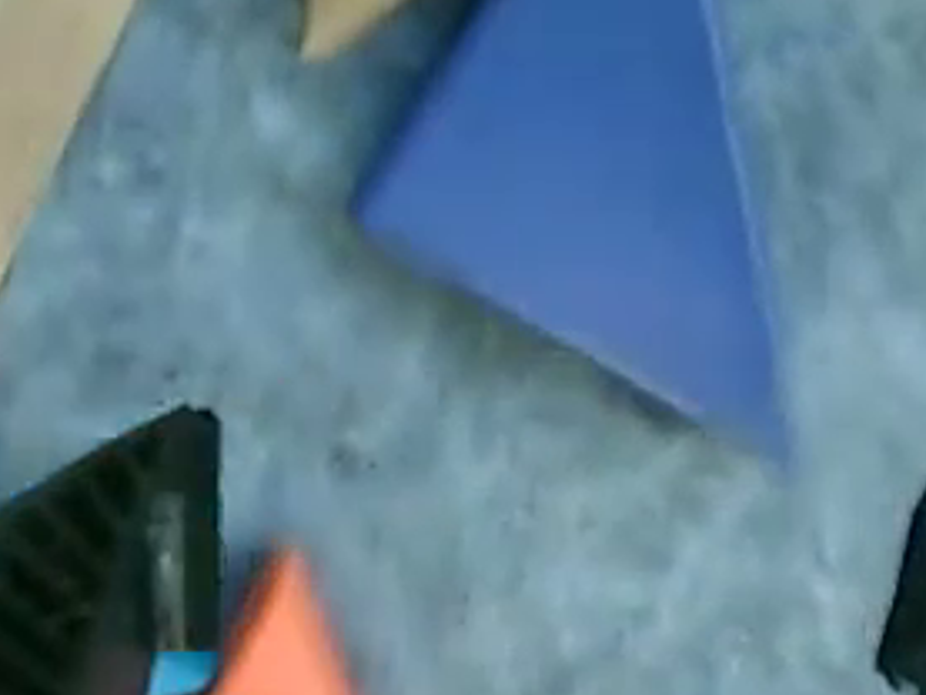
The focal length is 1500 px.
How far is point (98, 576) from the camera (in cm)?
10.3
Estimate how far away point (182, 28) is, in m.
0.133
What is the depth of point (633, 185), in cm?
12.8
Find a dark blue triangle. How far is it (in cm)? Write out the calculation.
Location: (563, 172)
Endpoints: (361, 190), (730, 126)
Size in the image = √((730 − 361)² + (190 − 126)²) = 375 px
Physical size ≈ 3.1 cm
Distance from the camera = focal length × physical size / size in the image = 1500 × 3.1 / 375 = 12.4 cm
